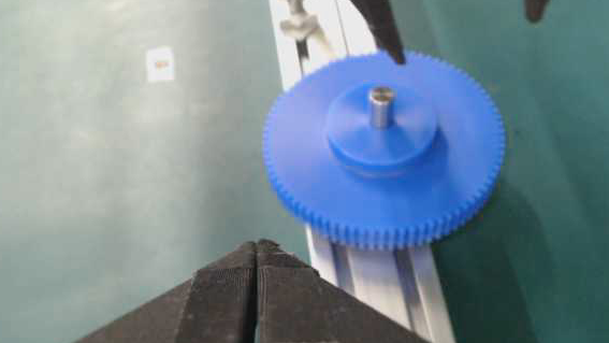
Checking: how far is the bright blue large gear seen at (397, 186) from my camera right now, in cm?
33.5 cm.
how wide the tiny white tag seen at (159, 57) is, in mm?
19 mm.
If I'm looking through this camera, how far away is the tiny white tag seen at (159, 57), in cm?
48.4 cm.
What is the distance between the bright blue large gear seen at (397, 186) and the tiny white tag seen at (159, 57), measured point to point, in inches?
9.0 in.
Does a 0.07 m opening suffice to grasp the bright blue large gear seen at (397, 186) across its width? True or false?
False.
